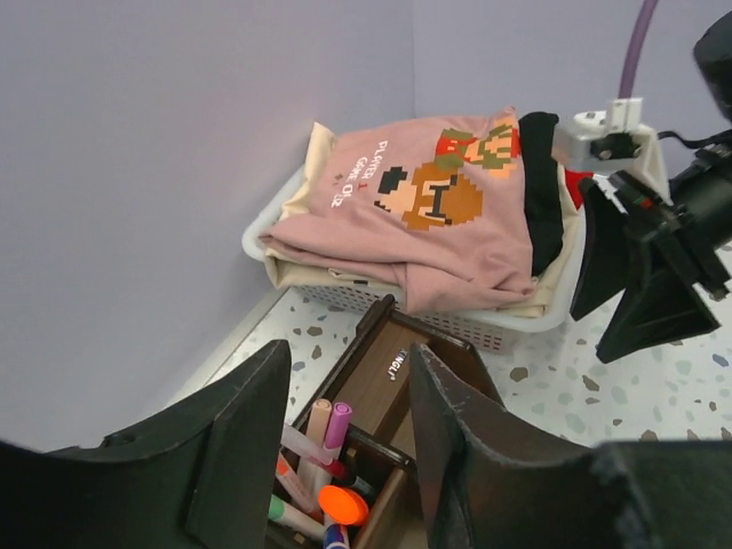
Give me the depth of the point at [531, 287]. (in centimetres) That's 38.0 cm.
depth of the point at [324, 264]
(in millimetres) It's about 416 mm away.
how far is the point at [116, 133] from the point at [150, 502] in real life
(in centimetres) It comes to 38.3 cm.
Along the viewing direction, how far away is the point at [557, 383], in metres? It's about 0.458 m away.
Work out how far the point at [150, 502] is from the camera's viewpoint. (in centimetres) The depth is 5.2 cm.
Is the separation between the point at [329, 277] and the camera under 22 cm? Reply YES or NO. NO.
